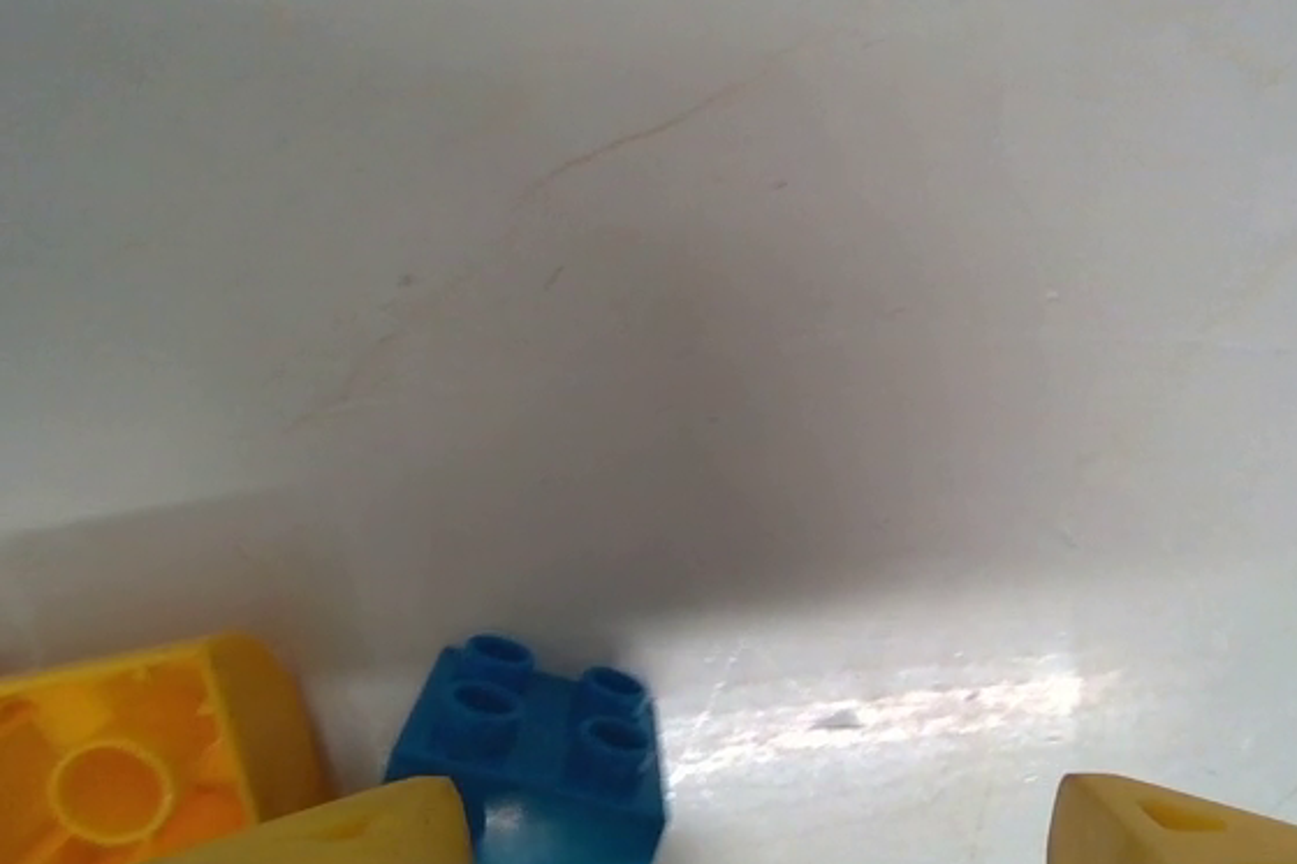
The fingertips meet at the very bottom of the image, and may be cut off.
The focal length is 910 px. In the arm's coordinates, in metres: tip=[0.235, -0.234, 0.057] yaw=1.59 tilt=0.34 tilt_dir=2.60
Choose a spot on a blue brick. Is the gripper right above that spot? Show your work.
Blue brick: at (533, 742)
Going straight down, the gripper lands at: (703, 676)
Gap right in the picture: about -0.023 m
Gap up in the picture: about 0.003 m
Picture right, in the arm's axes = (cos(yaw), sin(yaw)) = (cos(1.59), sin(1.59)) = (-0.019, 1.000)
Picture up, in the arm's axes = (-sin(yaw), cos(yaw)) = (-1.000, -0.019)
Move = gap right * picture right + gap up * picture up = -0.023 * (-0.019, 1.000) + 0.003 * (-1.000, -0.019) = (-0.003, -0.023) m
Goal = tip + move = (0.235, -0.234) + (-0.003, -0.023) = (0.232, -0.257) m
Length of the move = sqrt((-0.003)^2 + (-0.023)^2) = 0.023 m
Lined up (within 0.02 m)? 0.023 >= 0.02, so no
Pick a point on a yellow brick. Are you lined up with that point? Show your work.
Yellow brick: at (140, 742)
Going straight down, the gripper lands at: (703, 676)
Gap right in the picture: about -0.068 m
Gap up in the picture: about 0.005 m (measured parallel to the ground, though from here the point appears below the landing spot)
Picture right, in the arm's axes = (cos(yaw), sin(yaw)) = (cos(1.59), sin(1.59)) = (-0.019, 1.000)
Picture up, in the arm's axes = (-sin(yaw), cos(yaw)) = (-1.000, -0.019)
Move = gap right * picture right + gap up * picture up = -0.068 * (-0.019, 1.000) + 0.005 * (-1.000, -0.019) = (-0.004, -0.068) m
Goal = tip + move = (0.235, -0.234) + (-0.004, -0.068) = (0.231, -0.302) m
Length of the move = sqrt((-0.004)^2 + (-0.068)^2) = 0.068 m
Lined up (within 0.02 m)? 0.068 >= 0.02, so no
